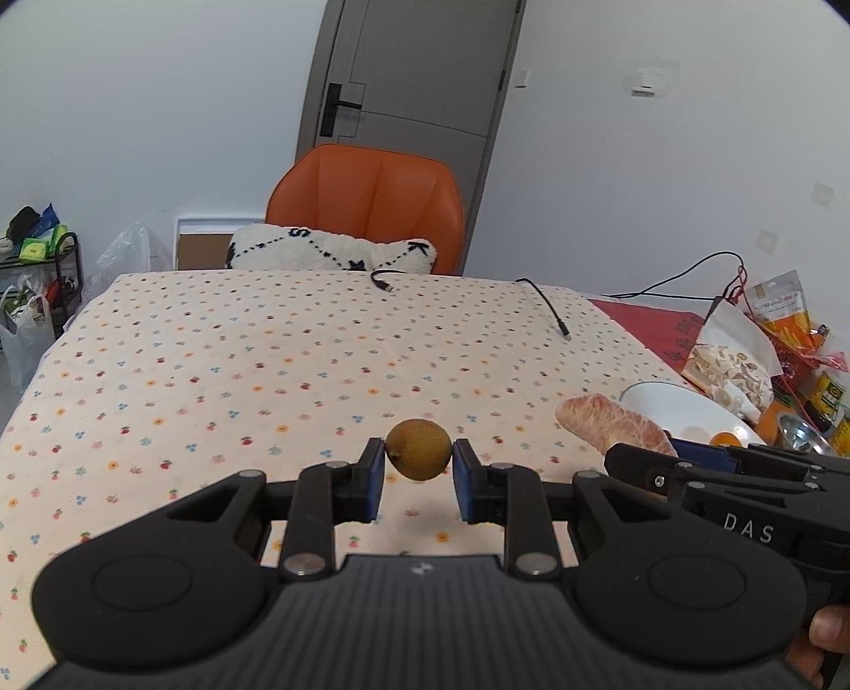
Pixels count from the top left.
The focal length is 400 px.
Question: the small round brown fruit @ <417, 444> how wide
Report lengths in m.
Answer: 0.027m

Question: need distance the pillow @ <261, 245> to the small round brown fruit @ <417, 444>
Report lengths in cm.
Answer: 78.8cm

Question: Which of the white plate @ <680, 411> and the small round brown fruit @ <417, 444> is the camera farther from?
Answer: The white plate

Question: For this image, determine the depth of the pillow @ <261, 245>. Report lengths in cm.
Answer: 80.1cm

